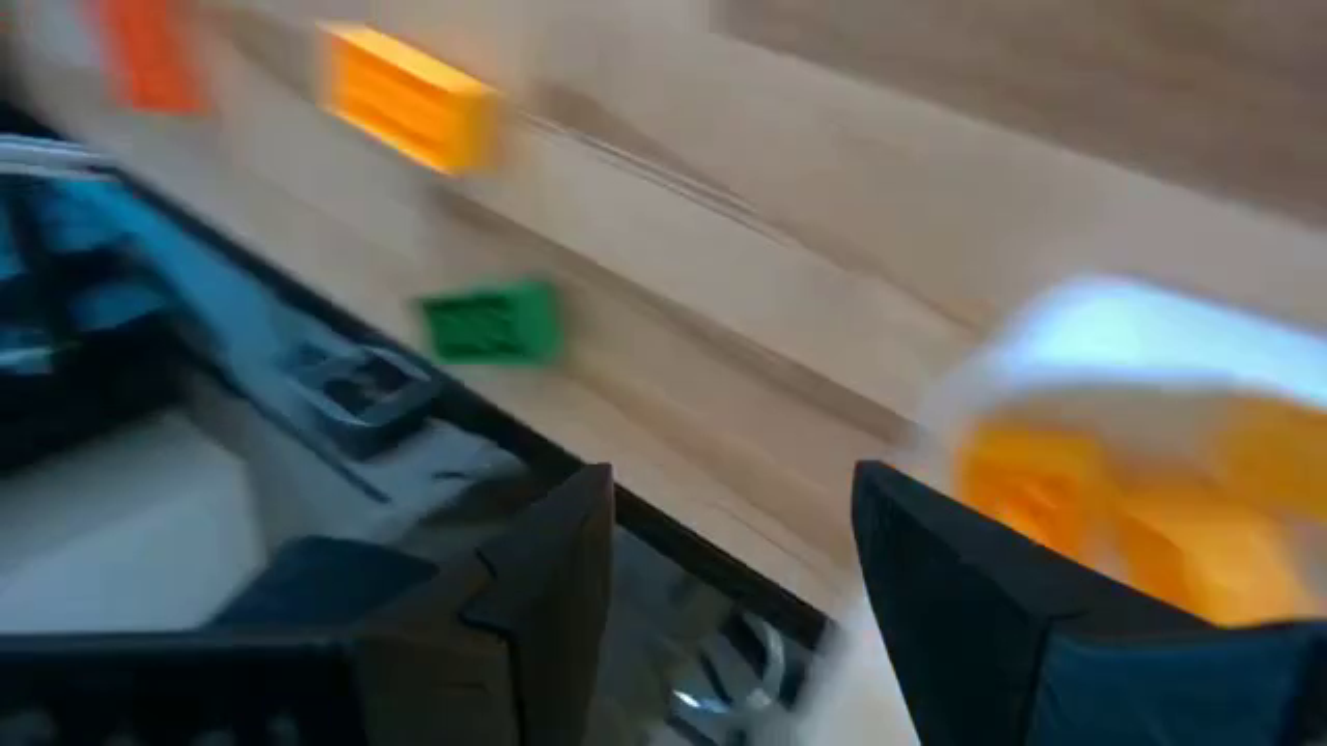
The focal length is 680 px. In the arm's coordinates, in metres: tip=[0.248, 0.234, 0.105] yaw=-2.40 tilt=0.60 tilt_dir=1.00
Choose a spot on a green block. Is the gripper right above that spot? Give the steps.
Green block: at (494, 328)
Spot straight below the gripper: (932, 279)
Offset right in the image: about -0.159 m
Offset up in the image: about -0.047 m
Image right, in the arm's axes = (cos(yaw), sin(yaw)) = (cos(-2.40), sin(-2.40)) = (-0.737, -0.675)
Image up, in the arm's axes = (-sin(yaw), cos(yaw)) = (0.675, -0.737)
Move = offset right * image right + offset up * image up = -0.159 * (-0.737, -0.675) + (-0.047) * (0.675, -0.737) = (0.085, 0.142) m
Target = tip + move = (0.248, 0.234) + (0.085, 0.142) = (0.333, 0.376) m
Length of the move = sqrt(0.085^2 + 0.142^2) = 0.165 m
Lined up (within 0.02 m)? 0.165 >= 0.02, so no
